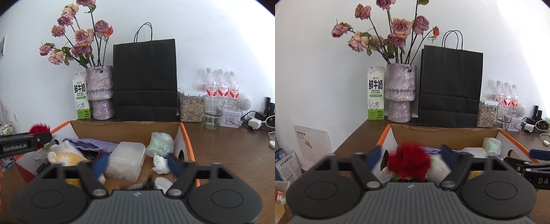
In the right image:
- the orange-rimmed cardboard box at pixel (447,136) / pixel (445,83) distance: 9.7 in
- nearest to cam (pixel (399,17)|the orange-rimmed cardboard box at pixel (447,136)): the orange-rimmed cardboard box at pixel (447,136)
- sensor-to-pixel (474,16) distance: 18.5 in
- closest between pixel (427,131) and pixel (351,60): pixel (427,131)
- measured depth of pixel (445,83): 19.4 in
